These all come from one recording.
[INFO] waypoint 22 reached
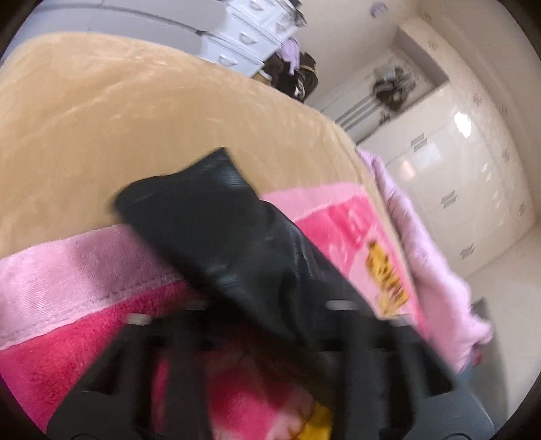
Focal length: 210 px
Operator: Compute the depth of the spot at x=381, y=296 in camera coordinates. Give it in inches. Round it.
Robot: 14 in.
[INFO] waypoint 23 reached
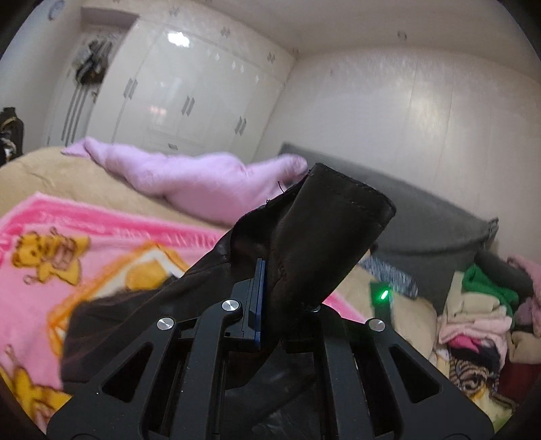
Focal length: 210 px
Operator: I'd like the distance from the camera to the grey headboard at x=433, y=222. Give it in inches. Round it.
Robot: 40 in.
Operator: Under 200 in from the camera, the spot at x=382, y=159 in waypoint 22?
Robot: Yes.
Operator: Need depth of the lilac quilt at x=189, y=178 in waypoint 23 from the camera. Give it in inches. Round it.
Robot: 33 in.
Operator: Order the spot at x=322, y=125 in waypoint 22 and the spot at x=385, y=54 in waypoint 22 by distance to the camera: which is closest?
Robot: The spot at x=322, y=125 in waypoint 22.
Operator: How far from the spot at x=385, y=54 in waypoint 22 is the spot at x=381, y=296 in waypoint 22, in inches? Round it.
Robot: 141 in.
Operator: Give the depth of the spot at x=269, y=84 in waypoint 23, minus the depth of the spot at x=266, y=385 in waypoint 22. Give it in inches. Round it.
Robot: 101 in.
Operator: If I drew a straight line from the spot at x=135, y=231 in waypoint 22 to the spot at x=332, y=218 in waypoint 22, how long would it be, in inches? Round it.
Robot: 11 in.
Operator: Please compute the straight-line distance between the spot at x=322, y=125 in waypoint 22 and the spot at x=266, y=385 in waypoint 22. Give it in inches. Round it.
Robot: 34 in.
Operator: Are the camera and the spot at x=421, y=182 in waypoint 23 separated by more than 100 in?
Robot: No.
